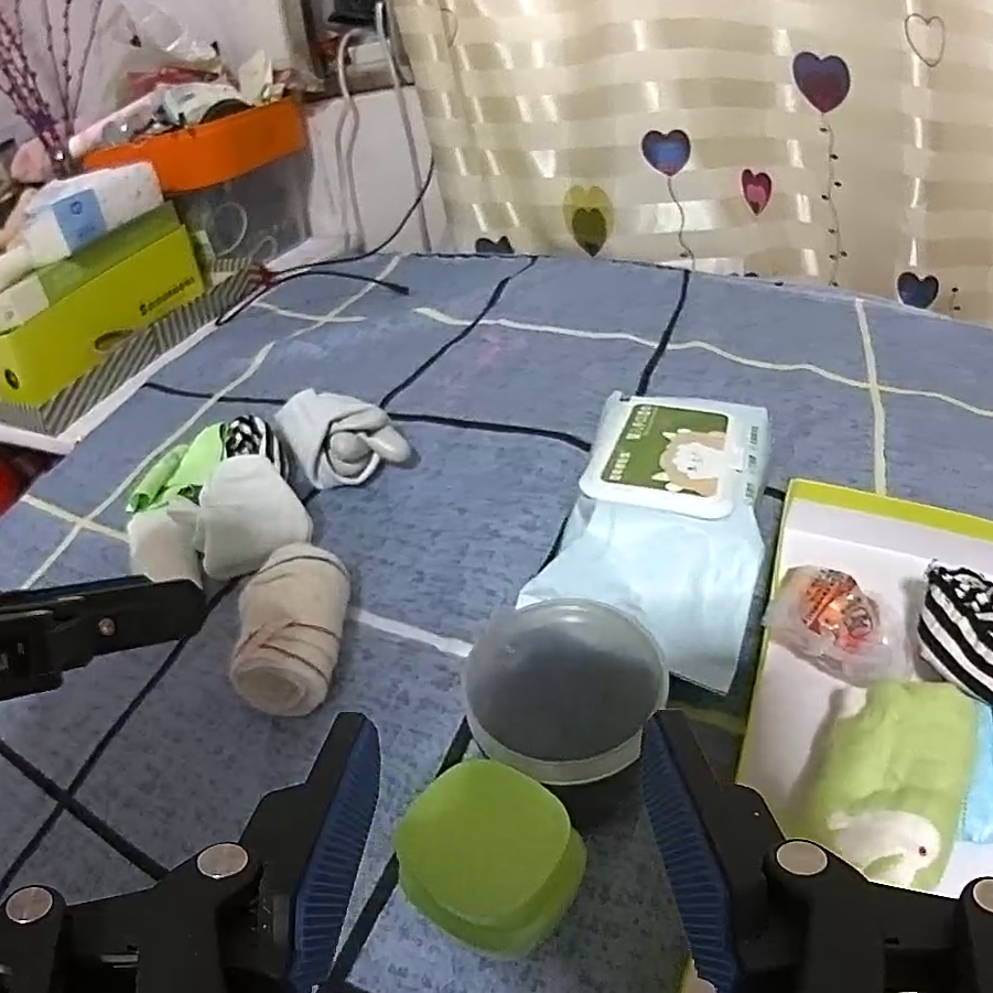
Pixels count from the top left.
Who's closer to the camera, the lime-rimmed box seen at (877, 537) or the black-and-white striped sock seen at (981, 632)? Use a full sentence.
Of the lime-rimmed box seen at (877, 537) and the black-and-white striped sock seen at (981, 632), the shallower in depth is the black-and-white striped sock.

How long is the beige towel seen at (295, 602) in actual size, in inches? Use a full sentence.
At its longest, the beige towel seen at (295, 602) measures roughly 3.2 inches.

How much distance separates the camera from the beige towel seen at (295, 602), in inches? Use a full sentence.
The range from the camera to the beige towel seen at (295, 602) is 11.4 inches.

